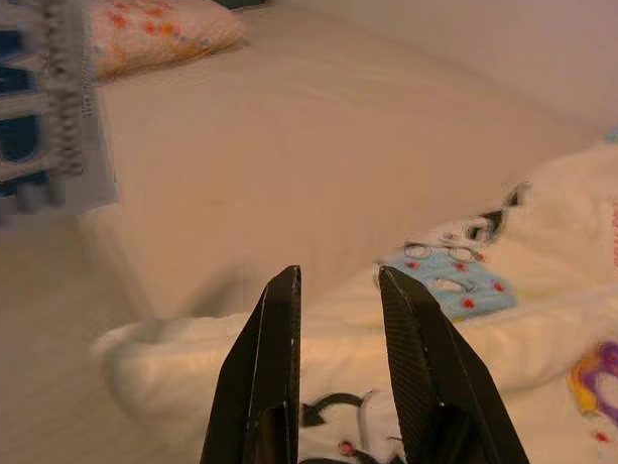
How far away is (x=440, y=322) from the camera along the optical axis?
0.274 feet

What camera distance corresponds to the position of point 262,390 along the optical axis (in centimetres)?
6.9

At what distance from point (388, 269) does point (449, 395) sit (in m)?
0.043

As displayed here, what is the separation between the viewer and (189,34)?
1034 mm

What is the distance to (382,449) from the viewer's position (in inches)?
11.45

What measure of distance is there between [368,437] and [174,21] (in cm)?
104.6

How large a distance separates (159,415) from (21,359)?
669 millimetres

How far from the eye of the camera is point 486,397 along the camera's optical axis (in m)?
0.070

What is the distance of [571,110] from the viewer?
2.668 feet

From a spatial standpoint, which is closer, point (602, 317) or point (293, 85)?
point (602, 317)

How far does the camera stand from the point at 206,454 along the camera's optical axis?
0.061 m

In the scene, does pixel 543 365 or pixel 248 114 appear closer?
pixel 543 365

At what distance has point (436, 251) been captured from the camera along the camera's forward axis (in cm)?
46.1

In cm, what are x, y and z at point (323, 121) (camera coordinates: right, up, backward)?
(2.8, 22.1, -83.0)

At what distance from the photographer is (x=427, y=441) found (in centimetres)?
7.3

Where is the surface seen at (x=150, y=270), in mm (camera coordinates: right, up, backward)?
(-226, -56, -588)

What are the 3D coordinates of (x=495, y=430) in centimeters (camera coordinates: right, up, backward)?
(2.9, -3.1, -6.5)

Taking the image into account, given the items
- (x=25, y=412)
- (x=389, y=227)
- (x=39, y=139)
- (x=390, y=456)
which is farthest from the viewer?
(x=25, y=412)

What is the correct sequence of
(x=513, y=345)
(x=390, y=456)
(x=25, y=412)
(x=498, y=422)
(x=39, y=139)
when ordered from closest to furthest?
(x=498, y=422), (x=39, y=139), (x=390, y=456), (x=513, y=345), (x=25, y=412)

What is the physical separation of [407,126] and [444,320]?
787 mm

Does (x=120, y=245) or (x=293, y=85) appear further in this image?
(x=293, y=85)

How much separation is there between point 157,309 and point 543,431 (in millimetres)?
463

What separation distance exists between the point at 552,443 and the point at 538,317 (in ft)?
0.327
